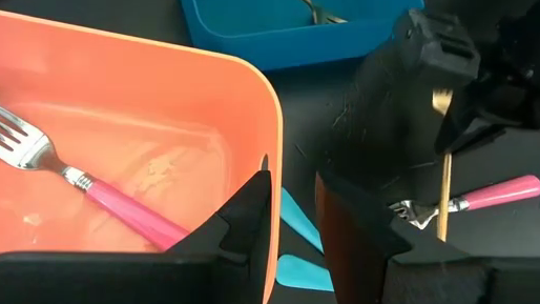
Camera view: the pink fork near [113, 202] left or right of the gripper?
left
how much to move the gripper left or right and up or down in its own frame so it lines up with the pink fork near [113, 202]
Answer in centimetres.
left: 10.2 and down: 6.3
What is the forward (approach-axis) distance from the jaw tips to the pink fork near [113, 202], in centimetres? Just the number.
8.7
